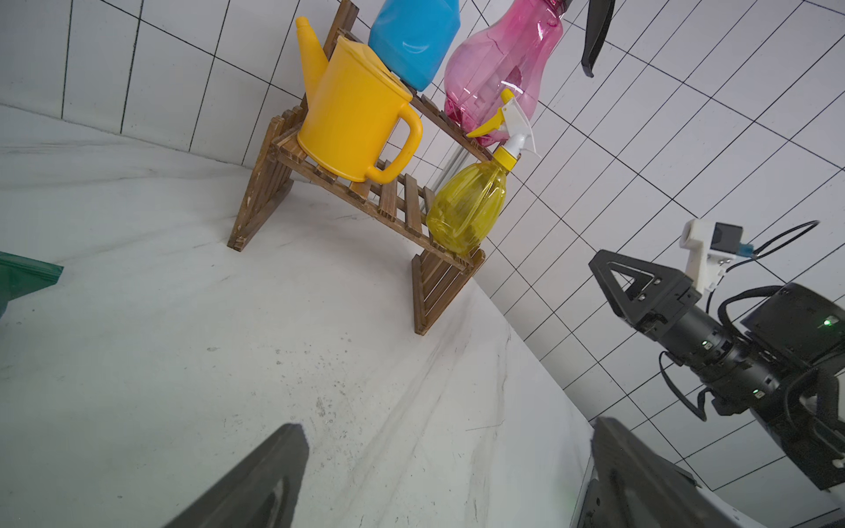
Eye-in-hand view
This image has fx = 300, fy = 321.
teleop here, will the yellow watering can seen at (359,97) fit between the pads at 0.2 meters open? yes
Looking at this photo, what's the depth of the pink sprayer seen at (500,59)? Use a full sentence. The photo places the pink sprayer seen at (500,59) at a depth of 0.378 meters.
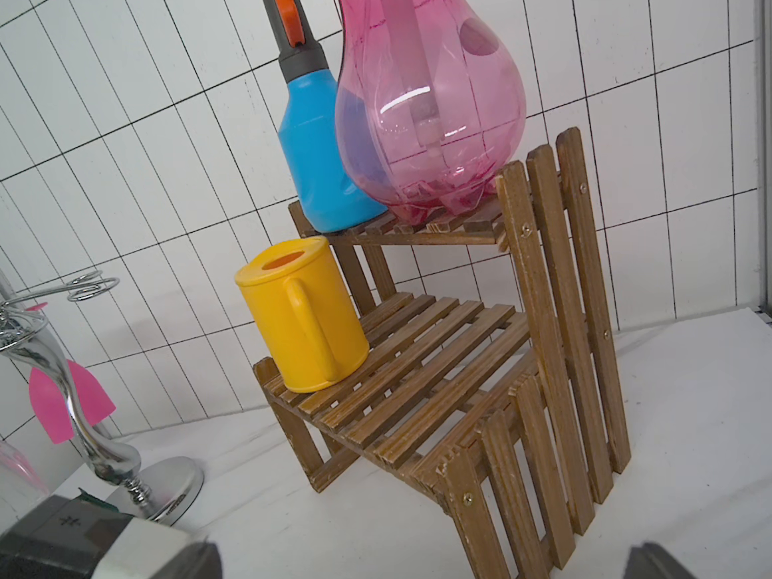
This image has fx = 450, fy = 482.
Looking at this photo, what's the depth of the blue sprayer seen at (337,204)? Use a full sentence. The photo places the blue sprayer seen at (337,204) at a depth of 0.413 meters.
